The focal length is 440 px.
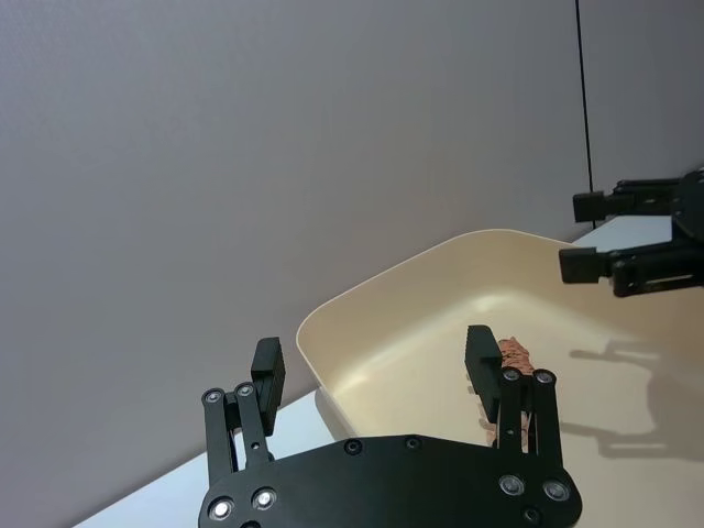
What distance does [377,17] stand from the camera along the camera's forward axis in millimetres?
377

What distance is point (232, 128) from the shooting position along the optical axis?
0.334m

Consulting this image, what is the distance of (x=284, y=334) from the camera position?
391mm

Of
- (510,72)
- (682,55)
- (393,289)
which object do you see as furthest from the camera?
(682,55)

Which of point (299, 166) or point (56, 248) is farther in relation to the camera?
point (299, 166)

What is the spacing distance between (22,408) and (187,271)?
0.144 metres

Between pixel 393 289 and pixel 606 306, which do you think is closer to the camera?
pixel 606 306

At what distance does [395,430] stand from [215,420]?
0.717 ft

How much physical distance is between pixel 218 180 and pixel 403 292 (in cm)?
20.5

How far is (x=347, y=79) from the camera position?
375 mm

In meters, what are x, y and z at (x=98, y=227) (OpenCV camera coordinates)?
(-0.179, -0.021, 0.301)

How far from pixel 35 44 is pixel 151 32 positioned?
6.8cm

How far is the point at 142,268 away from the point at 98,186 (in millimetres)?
65

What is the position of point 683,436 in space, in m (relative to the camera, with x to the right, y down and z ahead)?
(0.213, 0.115, 0.277)

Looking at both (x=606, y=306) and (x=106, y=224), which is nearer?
(x=106, y=224)

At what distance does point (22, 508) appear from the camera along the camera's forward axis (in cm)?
31.1

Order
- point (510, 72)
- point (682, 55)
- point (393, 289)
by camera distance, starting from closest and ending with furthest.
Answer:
point (393, 289)
point (510, 72)
point (682, 55)

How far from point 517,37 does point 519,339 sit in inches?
12.33

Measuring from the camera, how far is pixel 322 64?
361mm

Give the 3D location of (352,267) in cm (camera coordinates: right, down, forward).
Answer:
(-0.1, 1.0, 41.5)

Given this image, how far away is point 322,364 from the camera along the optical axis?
385mm

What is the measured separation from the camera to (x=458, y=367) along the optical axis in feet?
1.262

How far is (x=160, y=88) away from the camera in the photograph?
11.93 inches
